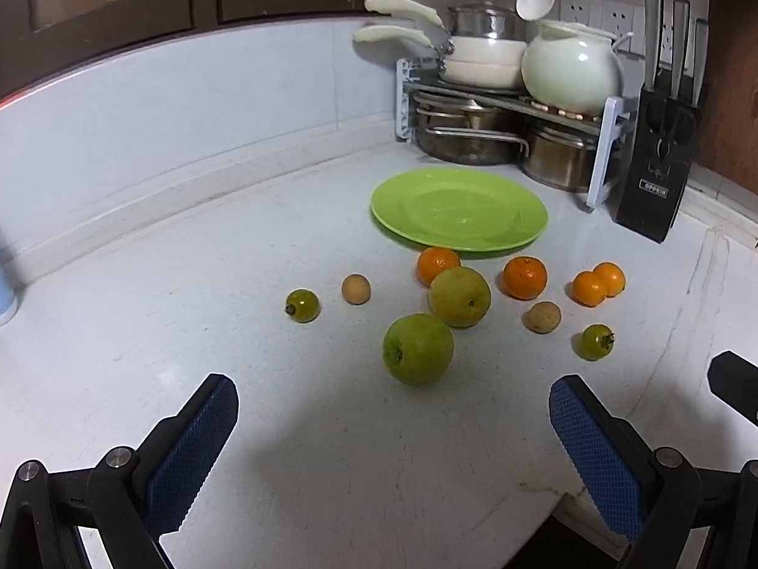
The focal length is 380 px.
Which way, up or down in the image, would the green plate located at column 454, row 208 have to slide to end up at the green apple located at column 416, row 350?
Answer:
down
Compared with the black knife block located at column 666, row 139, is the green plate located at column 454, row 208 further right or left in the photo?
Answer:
left
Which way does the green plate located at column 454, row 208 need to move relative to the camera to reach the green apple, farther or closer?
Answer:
closer
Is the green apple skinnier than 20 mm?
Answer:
No.
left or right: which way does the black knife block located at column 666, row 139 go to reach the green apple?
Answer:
left
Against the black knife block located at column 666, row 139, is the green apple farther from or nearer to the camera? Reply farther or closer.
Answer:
closer
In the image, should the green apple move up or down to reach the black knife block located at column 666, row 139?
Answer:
up
